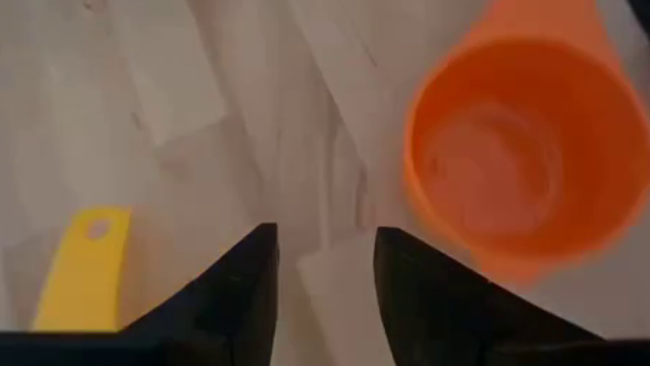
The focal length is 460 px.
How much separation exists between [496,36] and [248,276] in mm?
146

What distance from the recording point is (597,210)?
18.3cm

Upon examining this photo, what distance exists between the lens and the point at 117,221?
7.97 inches

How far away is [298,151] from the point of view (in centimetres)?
22.7

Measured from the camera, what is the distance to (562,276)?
21.1cm

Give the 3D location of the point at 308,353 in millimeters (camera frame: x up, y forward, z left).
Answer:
(-77, 210, 8)

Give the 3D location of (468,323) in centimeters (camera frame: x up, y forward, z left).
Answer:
(-1.9, 6.6, -2.0)

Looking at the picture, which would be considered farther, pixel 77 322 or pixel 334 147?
pixel 334 147

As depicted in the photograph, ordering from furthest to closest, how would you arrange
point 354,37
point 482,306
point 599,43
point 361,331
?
point 354,37 > point 361,331 > point 599,43 > point 482,306

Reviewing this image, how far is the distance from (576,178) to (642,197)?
40 mm

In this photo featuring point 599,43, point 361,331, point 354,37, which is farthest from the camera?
point 354,37

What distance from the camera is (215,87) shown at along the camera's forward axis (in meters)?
0.235

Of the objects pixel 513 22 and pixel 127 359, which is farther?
pixel 513 22

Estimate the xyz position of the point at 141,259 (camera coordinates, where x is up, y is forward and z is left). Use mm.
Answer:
(-38, 220, 90)

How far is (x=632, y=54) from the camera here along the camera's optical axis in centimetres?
22.7

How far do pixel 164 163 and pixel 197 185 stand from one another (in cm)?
2.1

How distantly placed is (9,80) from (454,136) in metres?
0.239

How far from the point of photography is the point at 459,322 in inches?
2.67

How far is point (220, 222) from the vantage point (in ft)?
0.728

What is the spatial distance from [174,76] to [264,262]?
0.184m

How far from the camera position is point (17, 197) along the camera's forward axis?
229 millimetres

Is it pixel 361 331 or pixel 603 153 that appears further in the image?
pixel 361 331

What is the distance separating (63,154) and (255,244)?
0.621ft
